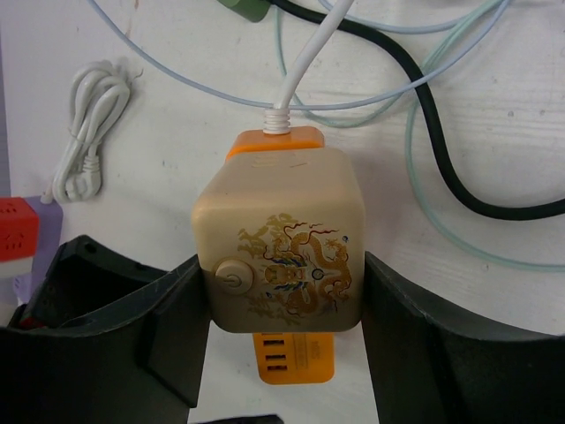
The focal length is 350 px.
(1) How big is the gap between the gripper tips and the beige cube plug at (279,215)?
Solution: roughly 4cm
